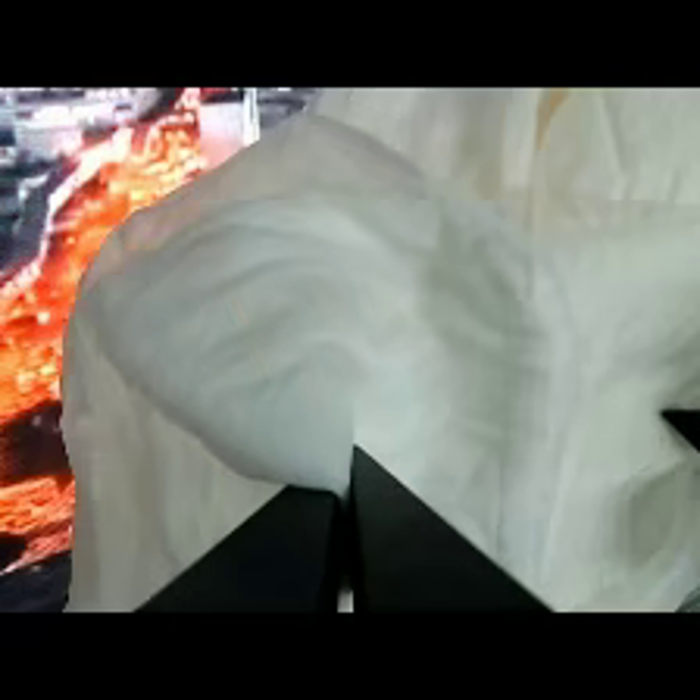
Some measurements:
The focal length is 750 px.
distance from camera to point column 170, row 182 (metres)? About 0.257 m from the camera.
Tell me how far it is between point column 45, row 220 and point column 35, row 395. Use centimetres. Looks like 5.9 cm.
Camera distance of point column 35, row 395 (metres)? The camera is 0.255 m from point column 35, row 395.
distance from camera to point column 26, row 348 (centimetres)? Around 25.0 cm.
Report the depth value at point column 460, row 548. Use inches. Around 5.0 in.
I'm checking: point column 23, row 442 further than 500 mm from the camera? No.
